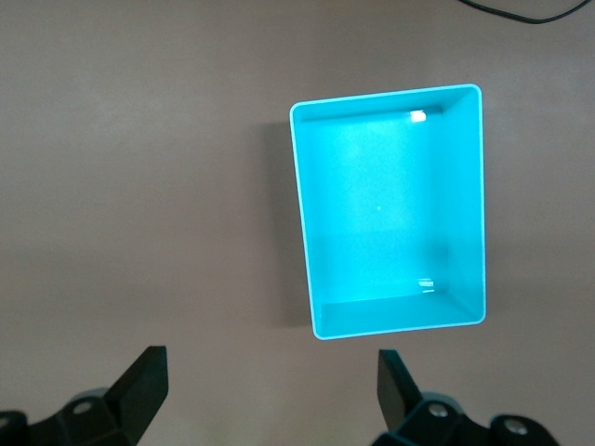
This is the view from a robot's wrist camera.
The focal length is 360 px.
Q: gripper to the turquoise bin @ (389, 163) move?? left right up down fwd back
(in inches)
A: To get to the turquoise bin: 6.0 inches right, 4.3 inches up and 16.0 inches forward.
